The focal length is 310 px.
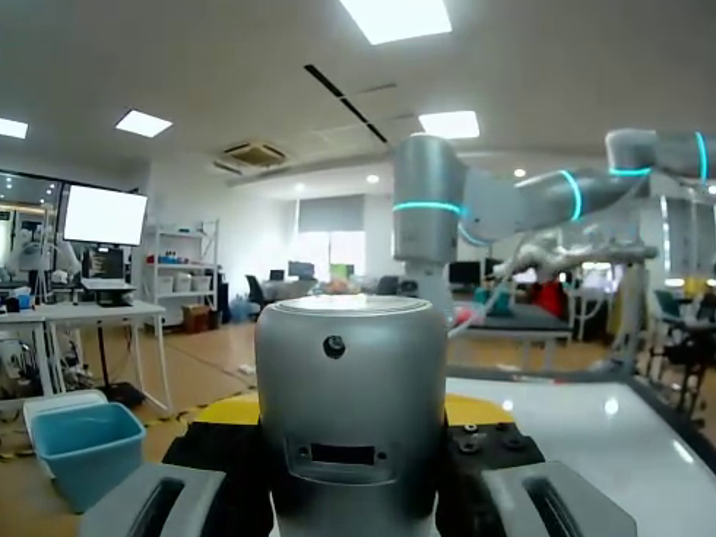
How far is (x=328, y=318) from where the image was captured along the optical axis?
0.239 ft

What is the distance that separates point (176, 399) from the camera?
6.116 ft

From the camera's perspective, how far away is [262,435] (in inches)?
3.11

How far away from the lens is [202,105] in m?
2.541

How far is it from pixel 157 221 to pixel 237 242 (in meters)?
1.563

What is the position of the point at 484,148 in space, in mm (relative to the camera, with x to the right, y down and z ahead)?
(1642, -1562, 3571)

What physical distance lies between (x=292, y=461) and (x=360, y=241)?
5138 millimetres

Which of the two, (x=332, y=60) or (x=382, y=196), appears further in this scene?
(x=382, y=196)

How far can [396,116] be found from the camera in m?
2.965

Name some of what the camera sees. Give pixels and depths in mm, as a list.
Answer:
- probe [348,457]: 69 mm

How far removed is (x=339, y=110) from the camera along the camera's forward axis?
287.0cm

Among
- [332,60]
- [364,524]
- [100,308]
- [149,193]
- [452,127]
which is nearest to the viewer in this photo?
[364,524]

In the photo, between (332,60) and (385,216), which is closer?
(332,60)

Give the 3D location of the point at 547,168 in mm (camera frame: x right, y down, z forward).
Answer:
(2648, -1392, 3590)

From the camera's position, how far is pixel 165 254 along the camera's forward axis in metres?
3.891

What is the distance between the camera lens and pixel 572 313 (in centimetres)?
365.2

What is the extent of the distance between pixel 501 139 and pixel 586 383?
3483mm

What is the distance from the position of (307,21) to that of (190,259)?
402.5 centimetres
